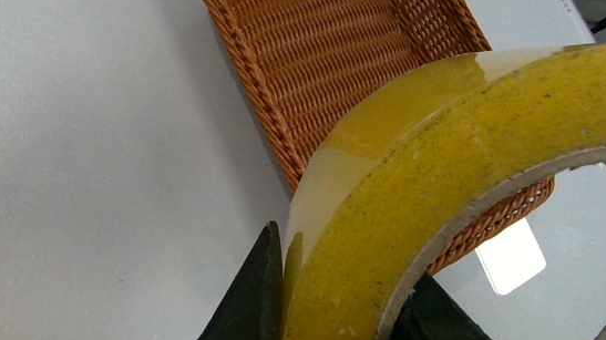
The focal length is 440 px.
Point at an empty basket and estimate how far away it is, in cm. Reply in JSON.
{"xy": [314, 19], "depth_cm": 42.4}
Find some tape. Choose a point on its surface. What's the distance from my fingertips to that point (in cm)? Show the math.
Where the fingertips would meet: pixel (318, 239), depth: about 10.2 cm
Tape: pixel (447, 162), depth: about 6.4 cm
Forward = object depth - fingertip depth = 6.4 - 10.2 = -3.8 cm
Right of the fingertips: about 1.5 cm
Down from the fingertips: about -1.9 cm
Straight-line distance = sqrt(forward^2 + right^2 + down^2) = sqrt((-3.8)^2 + 1.5^2 + (-1.9)^2) = 4.5 cm
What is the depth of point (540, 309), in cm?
40.9
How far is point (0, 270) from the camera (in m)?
0.295
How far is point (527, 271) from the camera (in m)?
0.419
